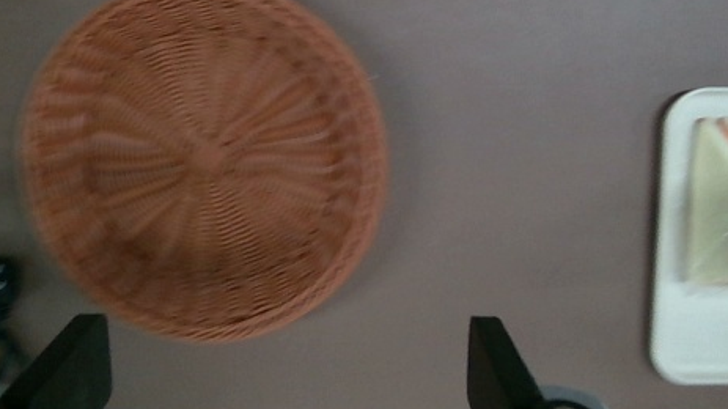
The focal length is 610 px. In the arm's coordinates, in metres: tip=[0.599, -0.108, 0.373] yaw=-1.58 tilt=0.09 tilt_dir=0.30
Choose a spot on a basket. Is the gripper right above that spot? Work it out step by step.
Basket: at (203, 151)
Spot straight below the gripper: (334, 158)
Offset right in the picture ≈ -0.113 m
Offset up in the picture ≈ 0.005 m
Picture right, in the arm's axes = (cos(yaw), sin(yaw)) = (cos(-1.58), sin(-1.58)) = (-0.009, -1.000)
Picture up, in the arm's axes = (-sin(yaw), cos(yaw)) = (1.000, -0.009)
Move = offset right × picture right + offset up × picture up = -0.113 × (-0.009, -1.000) + 0.005 × (1.000, -0.009) = (0.006, 0.113) m
New position = tip + move = (0.599, -0.108) + (0.006, 0.113) = (0.605, 0.005) m
Distance to move = √(0.006² + 0.113²) = 0.113 m
Lined up (within 0.02 m)? 0.113 ≥ 0.02, so no
